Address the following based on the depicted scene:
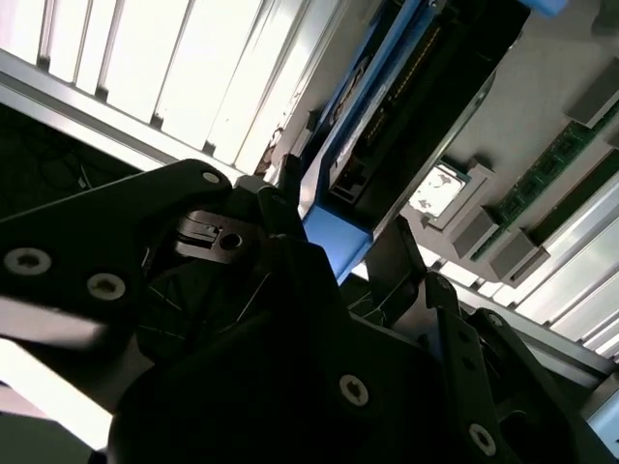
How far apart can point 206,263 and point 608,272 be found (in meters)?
0.330

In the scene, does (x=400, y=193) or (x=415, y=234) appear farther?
(x=415, y=234)

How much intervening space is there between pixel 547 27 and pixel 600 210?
13.9 cm

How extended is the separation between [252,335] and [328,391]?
20 millimetres

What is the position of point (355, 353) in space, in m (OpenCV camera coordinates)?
(0.009, 0.023, 0.072)

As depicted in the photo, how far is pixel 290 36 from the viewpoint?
0.232 meters

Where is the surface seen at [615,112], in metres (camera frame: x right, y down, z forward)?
(0.171, -0.066, 0.211)

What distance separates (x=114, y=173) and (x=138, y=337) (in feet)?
4.144

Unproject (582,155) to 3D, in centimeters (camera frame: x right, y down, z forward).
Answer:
(18.0, -4.9, 24.8)

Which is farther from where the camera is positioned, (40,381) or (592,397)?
(592,397)

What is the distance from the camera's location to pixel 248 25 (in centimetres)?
23.0

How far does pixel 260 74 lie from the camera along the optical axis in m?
0.244

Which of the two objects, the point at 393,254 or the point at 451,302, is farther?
the point at 393,254

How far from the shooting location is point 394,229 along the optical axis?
14.4cm

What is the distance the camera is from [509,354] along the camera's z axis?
10.5 cm

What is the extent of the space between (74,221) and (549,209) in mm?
293

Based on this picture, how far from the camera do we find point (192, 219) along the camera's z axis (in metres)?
0.100

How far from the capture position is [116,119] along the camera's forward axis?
0.265m

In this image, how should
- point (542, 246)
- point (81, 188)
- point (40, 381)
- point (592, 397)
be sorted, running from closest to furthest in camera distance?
1. point (40, 381)
2. point (542, 246)
3. point (592, 397)
4. point (81, 188)

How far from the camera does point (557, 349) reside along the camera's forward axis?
346mm

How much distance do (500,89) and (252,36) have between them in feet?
0.511

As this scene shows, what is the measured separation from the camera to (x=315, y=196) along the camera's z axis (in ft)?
0.378

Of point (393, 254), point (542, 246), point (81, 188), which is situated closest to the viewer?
point (393, 254)
